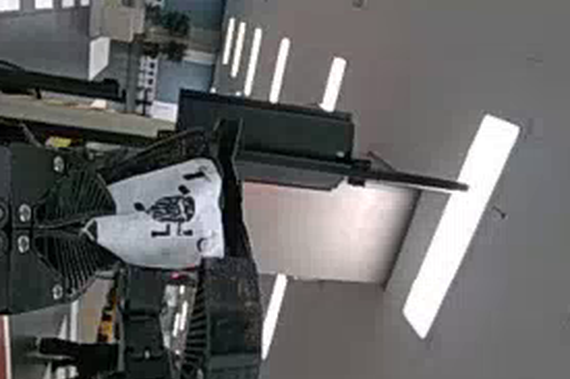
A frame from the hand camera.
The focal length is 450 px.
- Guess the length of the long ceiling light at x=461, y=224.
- 124 centimeters.
